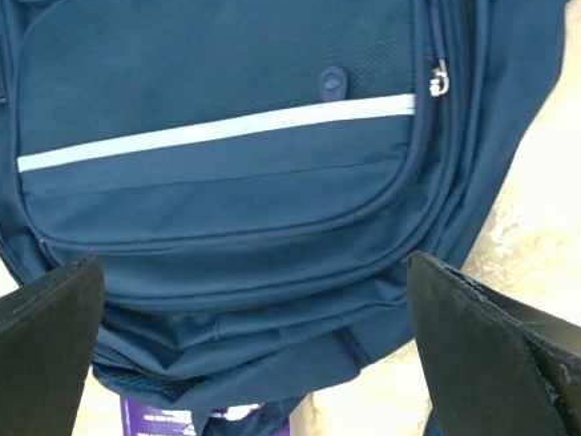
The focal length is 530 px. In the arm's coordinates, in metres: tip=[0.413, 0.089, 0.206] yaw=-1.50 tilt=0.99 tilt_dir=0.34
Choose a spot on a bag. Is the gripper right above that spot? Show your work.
Bag: at (254, 117)
Going straight down, the gripper lands at: (340, 253)
Gap right in the image ≈ -0.040 m
Gap up in the image ≈ 0.067 m
Image right, in the arm's axes = (cos(yaw), sin(yaw)) = (cos(-1.50), sin(-1.50)) = (0.071, -0.997)
Image up, in the arm's axes = (-sin(yaw), cos(yaw)) = (0.997, 0.071)
Move = gap right × image right + gap up × image up = -0.040 × (0.071, -0.997) + 0.067 × (0.997, 0.071) = (0.064, 0.045) m
Target = tip + move = (0.413, 0.089) + (0.064, 0.045) = (0.477, 0.134) m
Length of the move = √(0.064² + 0.045²) = 0.078 m
Lined up (within 0.02 m)? 0.078 ≥ 0.02, so no
